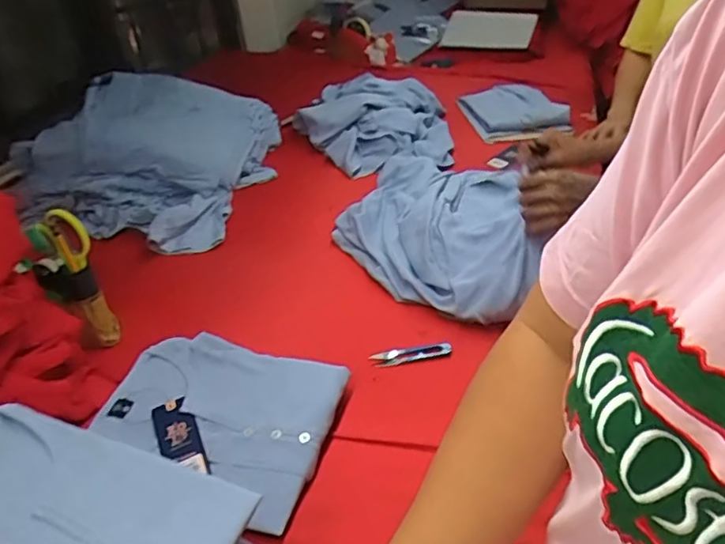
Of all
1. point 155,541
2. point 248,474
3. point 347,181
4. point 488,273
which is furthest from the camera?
point 347,181

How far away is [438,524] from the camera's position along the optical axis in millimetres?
390

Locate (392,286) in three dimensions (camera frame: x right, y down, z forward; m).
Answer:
(0.045, 0.022, 0.892)

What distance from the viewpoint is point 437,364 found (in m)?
0.769

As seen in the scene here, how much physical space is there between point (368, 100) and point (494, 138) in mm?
310

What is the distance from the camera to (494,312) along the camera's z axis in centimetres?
81.0

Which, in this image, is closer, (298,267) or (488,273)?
(488,273)

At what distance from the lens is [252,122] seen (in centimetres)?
124.2

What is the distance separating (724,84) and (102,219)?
1.005m

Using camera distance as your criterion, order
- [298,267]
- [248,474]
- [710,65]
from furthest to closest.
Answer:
[298,267], [248,474], [710,65]

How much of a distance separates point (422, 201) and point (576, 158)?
0.275 metres

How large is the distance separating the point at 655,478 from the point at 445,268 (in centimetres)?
61.2

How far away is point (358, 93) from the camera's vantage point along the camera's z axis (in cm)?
131.5

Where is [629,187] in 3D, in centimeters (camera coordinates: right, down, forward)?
(13.9, -4.4, 30.9)

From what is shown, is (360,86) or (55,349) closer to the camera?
(55,349)

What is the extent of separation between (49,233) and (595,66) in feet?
5.203

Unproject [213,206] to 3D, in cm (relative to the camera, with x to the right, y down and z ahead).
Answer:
(-26.4, -11.5, 105.7)

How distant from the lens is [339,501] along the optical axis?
2.016ft

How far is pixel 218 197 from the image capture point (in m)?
1.096

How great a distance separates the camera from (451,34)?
1923 millimetres

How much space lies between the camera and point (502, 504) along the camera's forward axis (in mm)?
392

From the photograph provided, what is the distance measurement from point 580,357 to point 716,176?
10.7 cm

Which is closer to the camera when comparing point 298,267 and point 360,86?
point 298,267
